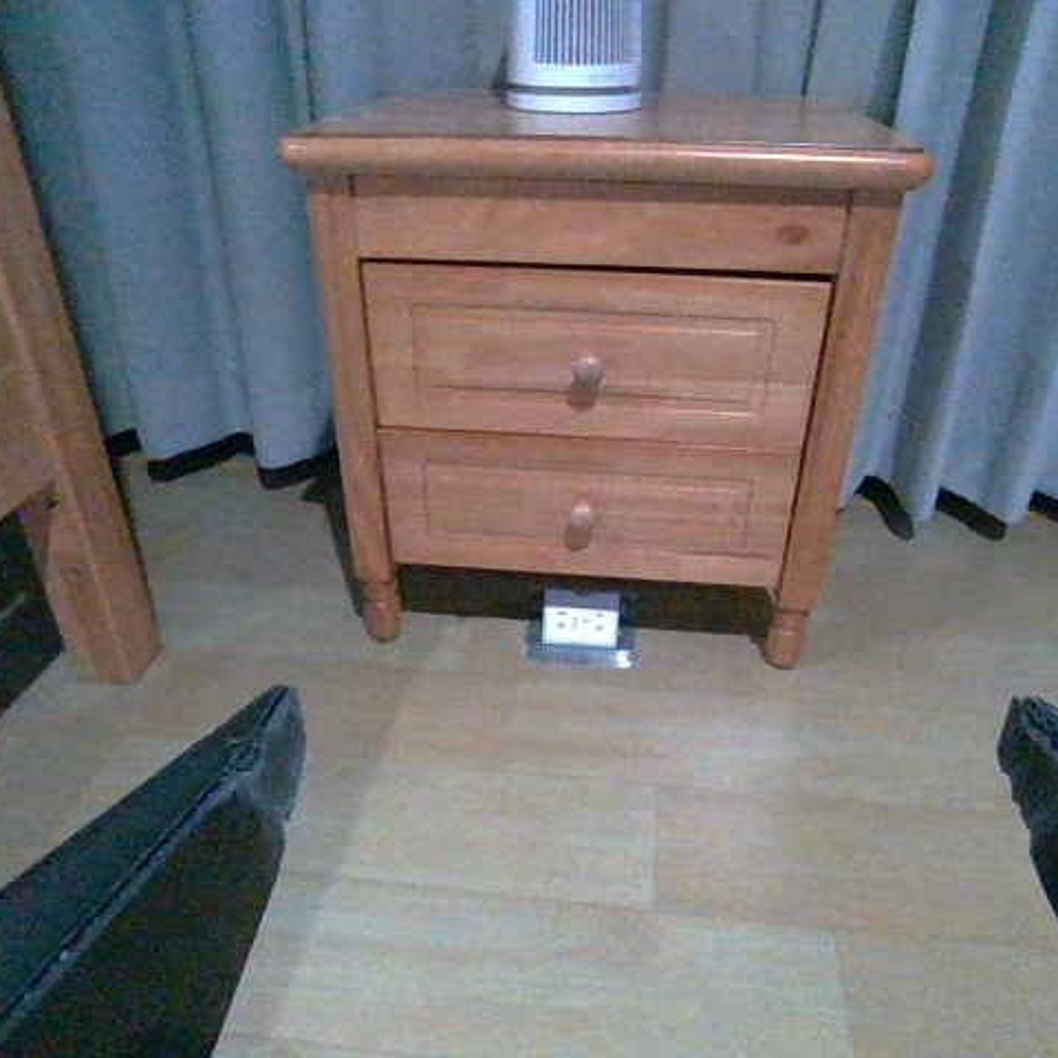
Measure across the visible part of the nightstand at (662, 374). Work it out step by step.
Real size ≈ 43.7 cm
Edges: (329, 352), (861, 388)
Apparent size = sqrt((861 - 329)^2 + (388 - 352)^2) = 533 px
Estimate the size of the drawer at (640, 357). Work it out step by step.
Real size ≈ 36.4 cm
Edges: (371, 342), (814, 367)
Apparent size = sqrt((814 - 371)^2 + (367 - 342)^2) = 444 px
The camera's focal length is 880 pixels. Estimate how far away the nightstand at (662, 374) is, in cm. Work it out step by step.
Depth = focal length * real size / apparent size = 880 * 43.7 / 533 = 72.2 cm
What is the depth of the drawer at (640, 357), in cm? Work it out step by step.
Depth = focal length * real size / apparent size = 880 * 36.4 / 444 = 72.1 cm
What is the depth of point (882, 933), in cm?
65.0
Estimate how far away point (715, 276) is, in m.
0.689
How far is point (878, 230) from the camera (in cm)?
64.2
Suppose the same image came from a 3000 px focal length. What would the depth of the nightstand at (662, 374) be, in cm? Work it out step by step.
Depth = focal length * real size / apparent size = 3000 * 43.7 / 533 = 246.0 cm
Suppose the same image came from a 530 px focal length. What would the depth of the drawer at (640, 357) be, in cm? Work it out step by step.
Depth = focal length * real size / apparent size = 530 * 36.4 / 444 = 43.5 cm
